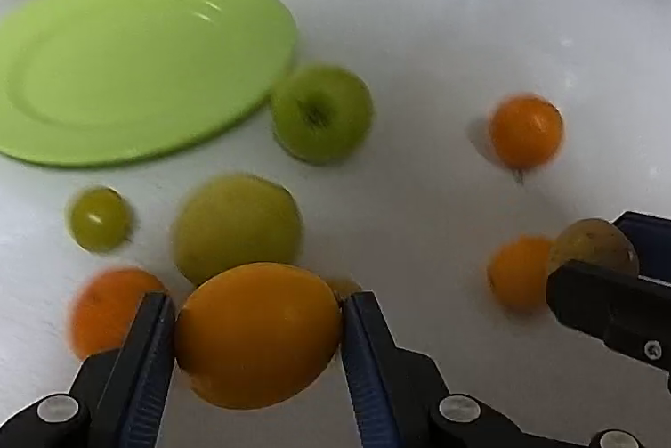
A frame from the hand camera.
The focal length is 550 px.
If the small green fruit at 99,219 were mistakenly moved to exactly where the large orange fruit at 259,337 is, would it shift to the left or right?
right

A curtain drawn sideways across the camera's view hides the green apple at 321,114 sooner than the small green fruit at 99,219. Was it drawn from the right or left?
right

If a flash went off at the camera, which object would its light reach last, the green apple at 321,114 or the large orange fruit at 259,337?
the green apple

Which side of the photo, top or bottom, should a crop start from so that the yellow-green pear at 236,224 disappears before the green apple at 321,114?
bottom

